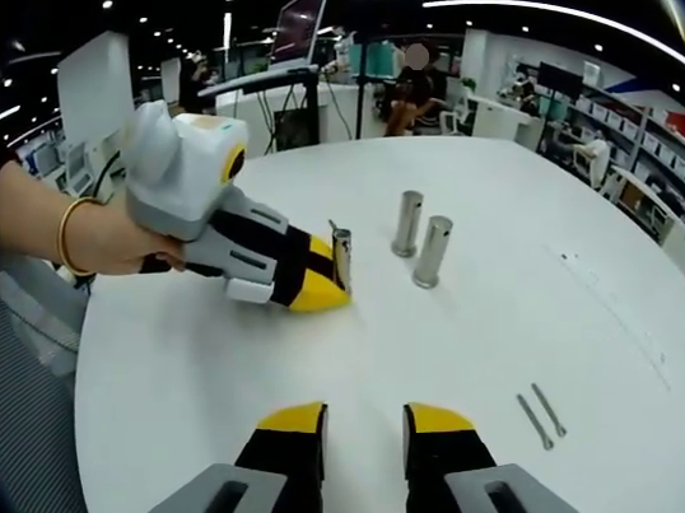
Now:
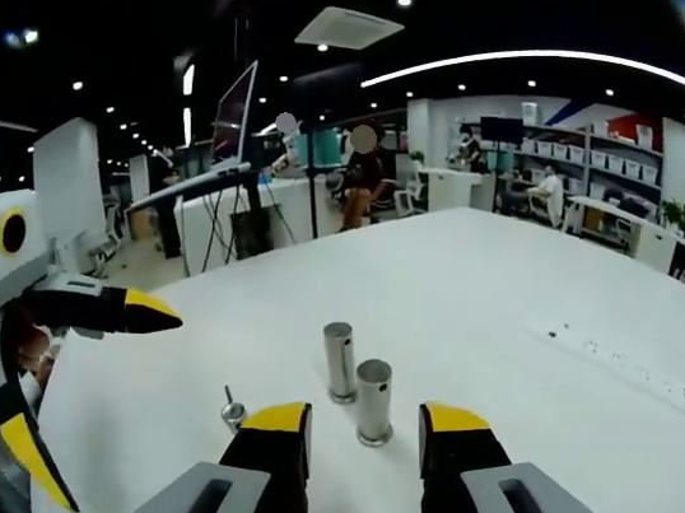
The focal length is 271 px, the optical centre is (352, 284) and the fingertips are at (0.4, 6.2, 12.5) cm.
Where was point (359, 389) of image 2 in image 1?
[420, 244]
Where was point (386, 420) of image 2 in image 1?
[437, 271]
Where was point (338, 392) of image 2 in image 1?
[400, 247]
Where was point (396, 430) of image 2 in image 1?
[442, 282]
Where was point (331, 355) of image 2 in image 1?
[404, 216]
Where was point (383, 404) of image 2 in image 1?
[440, 254]
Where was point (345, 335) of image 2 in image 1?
[418, 199]
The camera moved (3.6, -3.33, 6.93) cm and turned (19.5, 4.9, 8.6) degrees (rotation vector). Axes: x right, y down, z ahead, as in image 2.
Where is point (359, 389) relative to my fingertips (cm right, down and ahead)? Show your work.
Same point in image 1: (420, 244)
Lens distortion: too large to triangulate
Estimated depth: about 14.3 cm
Right of the camera: about 0.4 cm
Down from the camera: about 5.9 cm
From the fingertips = (right, down, depth) - fingertips = (0.4, 5.9, 14.3) - (0.4, 6.2, 12.5) = (0.0, -0.3, 1.8) cm
Between the fingers? no
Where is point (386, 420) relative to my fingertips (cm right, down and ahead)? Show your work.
Same point in image 1: (437, 271)
Lens distortion: too large to triangulate
Estimated depth: about 15.5 cm
Right of the camera: about 2.2 cm
Down from the camera: about 8.6 cm
From the fingertips = (right, down, depth) - fingertips = (2.2, 8.6, 15.5) - (0.4, 6.2, 12.5) = (1.8, 2.4, 3.0) cm
Between the fingers? no
